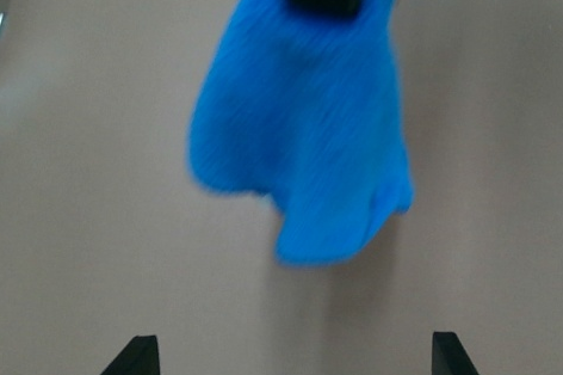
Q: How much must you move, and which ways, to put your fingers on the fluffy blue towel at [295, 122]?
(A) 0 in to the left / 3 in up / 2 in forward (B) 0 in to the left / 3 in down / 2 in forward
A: A
